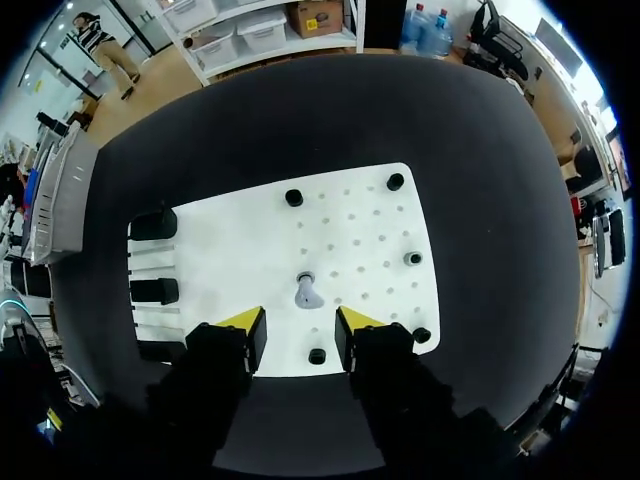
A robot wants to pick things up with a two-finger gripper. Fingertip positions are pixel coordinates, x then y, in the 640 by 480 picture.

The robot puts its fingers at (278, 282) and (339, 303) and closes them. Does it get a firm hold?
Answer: Yes

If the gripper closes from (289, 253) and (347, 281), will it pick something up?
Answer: No

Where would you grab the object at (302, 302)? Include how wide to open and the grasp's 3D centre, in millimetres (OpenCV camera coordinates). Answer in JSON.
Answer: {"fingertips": [[297, 321], [324, 255]], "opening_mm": 50, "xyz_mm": [2, 38, 142]}

